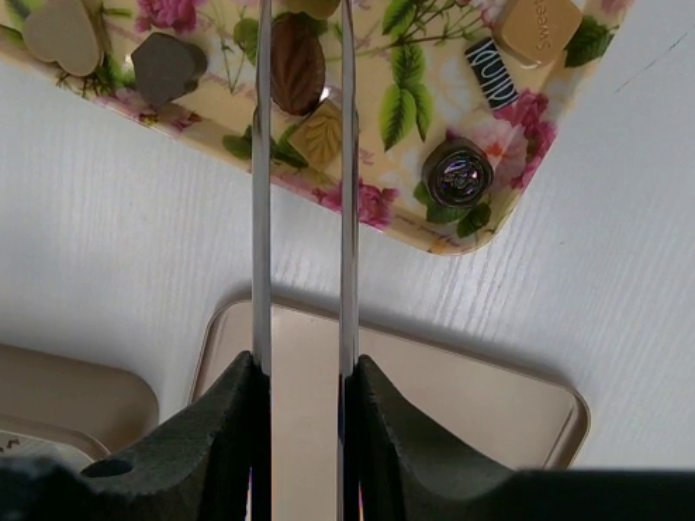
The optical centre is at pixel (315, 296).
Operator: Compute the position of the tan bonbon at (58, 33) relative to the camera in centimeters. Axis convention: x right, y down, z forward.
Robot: -9.7, -9.9, 20.6
